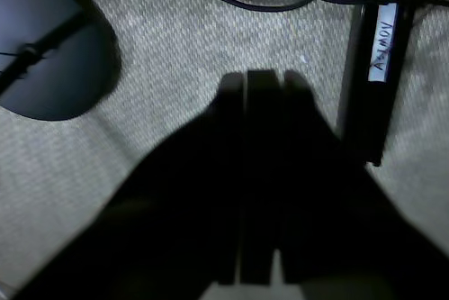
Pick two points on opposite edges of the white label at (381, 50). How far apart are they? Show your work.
True span ≈ 11.3 cm
Edge pixels: (376, 82), (389, 3)
Span in pixels = √((389 - 376)² + (82 - 3)²) = 80 px
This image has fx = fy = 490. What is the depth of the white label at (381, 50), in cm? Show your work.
Depth = focal length · true span / span in pixels = 490 · 11.3 / 80 = 69.2 cm
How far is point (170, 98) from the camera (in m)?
0.781
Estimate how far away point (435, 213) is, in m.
0.863
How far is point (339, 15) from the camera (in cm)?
66.7
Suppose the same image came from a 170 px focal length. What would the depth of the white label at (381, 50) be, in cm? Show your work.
Depth = focal length · true span / span in pixels = 170 · 11.3 / 80 = 24.0 cm
